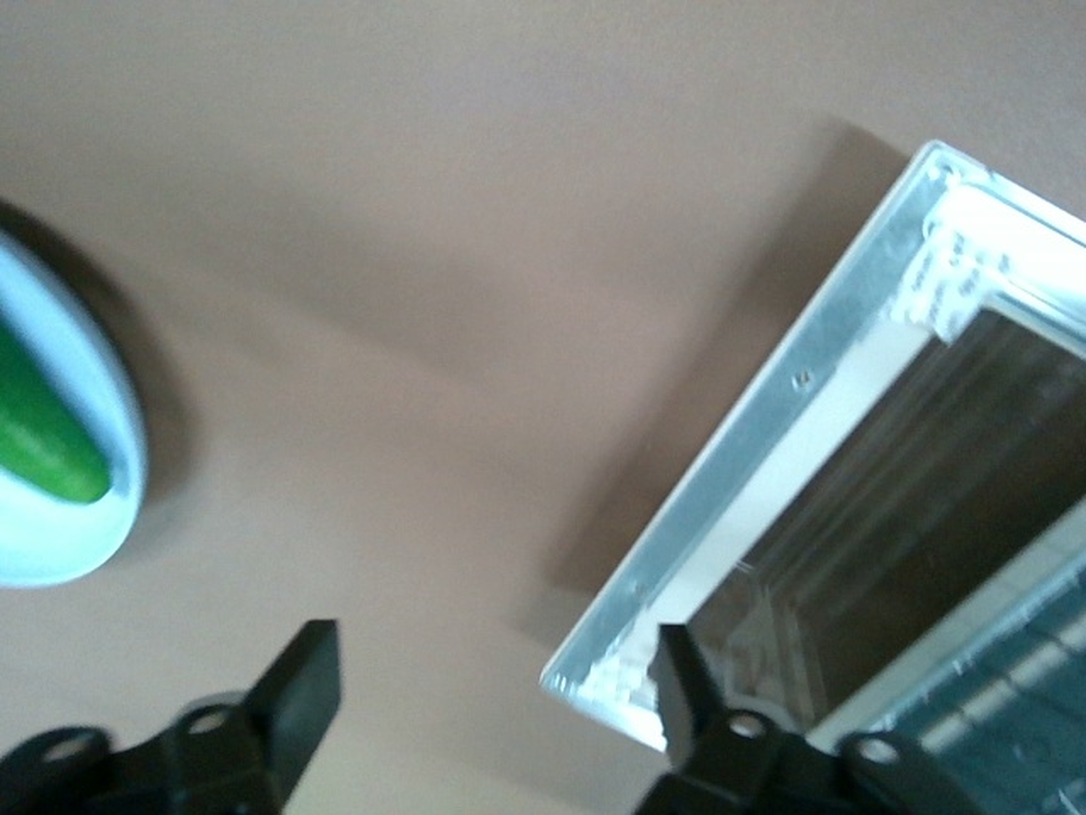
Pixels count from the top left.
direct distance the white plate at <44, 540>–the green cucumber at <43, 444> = 0.09 m
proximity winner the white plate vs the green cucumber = the green cucumber
